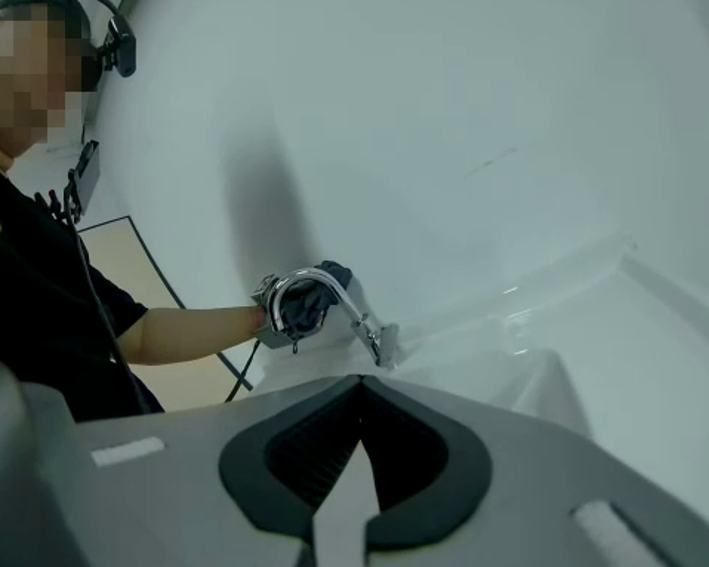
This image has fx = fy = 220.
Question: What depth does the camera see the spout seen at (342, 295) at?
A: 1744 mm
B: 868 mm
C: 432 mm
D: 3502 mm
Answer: C

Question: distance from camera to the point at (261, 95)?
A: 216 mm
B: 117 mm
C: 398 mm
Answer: C

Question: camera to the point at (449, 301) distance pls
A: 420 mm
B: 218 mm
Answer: A

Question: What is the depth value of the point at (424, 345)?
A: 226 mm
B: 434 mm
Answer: B

